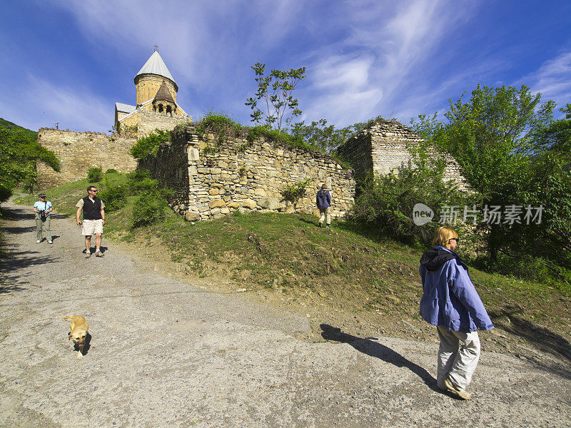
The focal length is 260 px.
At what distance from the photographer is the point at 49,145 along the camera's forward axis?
23047mm

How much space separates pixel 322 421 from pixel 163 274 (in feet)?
15.1

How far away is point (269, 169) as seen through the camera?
10.5 metres

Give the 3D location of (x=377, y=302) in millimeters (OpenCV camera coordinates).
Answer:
(1932, 1857, 5469)

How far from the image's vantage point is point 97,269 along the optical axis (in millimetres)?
5797

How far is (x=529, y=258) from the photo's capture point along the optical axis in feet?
34.7

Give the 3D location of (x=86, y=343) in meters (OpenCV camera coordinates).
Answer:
(-2.39, 1.55, 3.11)

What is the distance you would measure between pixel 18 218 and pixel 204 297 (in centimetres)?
1449

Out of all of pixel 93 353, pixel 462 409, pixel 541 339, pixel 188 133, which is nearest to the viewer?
pixel 462 409

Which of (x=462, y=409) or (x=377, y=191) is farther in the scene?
(x=377, y=191)

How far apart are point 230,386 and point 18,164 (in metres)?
14.0

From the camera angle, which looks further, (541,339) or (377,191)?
(377,191)

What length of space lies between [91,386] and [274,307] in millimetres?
2857

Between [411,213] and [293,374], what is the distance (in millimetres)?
8350

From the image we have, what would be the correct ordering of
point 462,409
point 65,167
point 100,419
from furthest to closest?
point 65,167, point 462,409, point 100,419

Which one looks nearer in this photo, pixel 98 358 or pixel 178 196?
pixel 98 358

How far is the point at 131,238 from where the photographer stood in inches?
327

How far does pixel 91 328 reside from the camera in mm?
3453

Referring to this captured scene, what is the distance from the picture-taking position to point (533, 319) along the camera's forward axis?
6000mm

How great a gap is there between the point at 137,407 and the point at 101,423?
0.83 ft

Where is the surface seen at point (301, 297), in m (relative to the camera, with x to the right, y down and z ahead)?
(0.32, 1.69, 5.25)

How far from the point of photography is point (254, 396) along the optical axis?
2.46 metres

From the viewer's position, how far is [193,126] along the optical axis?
919cm
